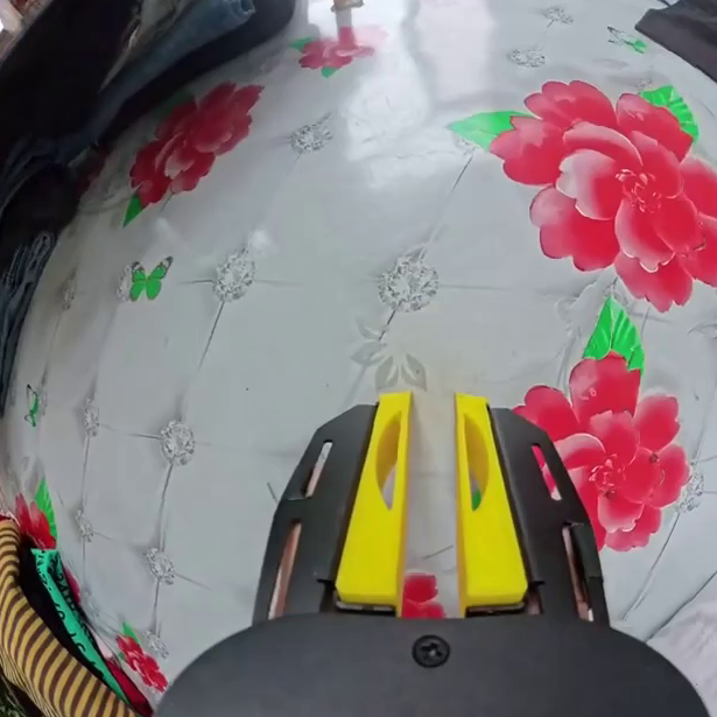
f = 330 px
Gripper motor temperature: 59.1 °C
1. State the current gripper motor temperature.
59.1 °C
2. Please report the distance between the lens and the point @ (x=364, y=211). (in centimetres) Roughly is fine. Just the number.
21
3. How far from the point @ (x=364, y=211) is the spot at (x=602, y=456)? (in centimetres) Roughly is fine. Just the number.
22
4. How far into the scene is the spot at (x=548, y=278), counting from the camera? (in centimetres) Roughly is fine. Just the number.
17
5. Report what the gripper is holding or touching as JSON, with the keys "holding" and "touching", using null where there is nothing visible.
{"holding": null, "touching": null}
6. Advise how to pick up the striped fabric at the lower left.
Pinch a loose fold gently and lift slowly so the other fabric beside it isn't dragged along.
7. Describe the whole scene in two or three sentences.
A black gripper with two yellow fingers points over a shiny light grey surface printed with red flowers, green leaves, butterflies and jewel-like studs. Dark and blue fabric lies along the upper left edge, and striped yellow-and-dark fabric sits at the lower left. A dark item is partly visible in the top right corner.
